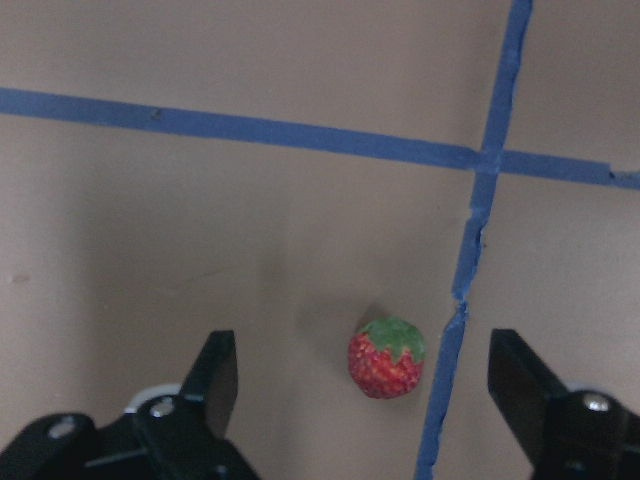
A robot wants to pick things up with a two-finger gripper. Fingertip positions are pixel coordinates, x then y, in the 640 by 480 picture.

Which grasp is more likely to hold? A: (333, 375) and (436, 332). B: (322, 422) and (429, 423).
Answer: A

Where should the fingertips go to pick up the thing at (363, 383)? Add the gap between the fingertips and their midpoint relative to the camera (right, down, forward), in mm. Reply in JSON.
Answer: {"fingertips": [[324, 372], [440, 322]], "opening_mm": 56, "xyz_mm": [24, 48, 206]}

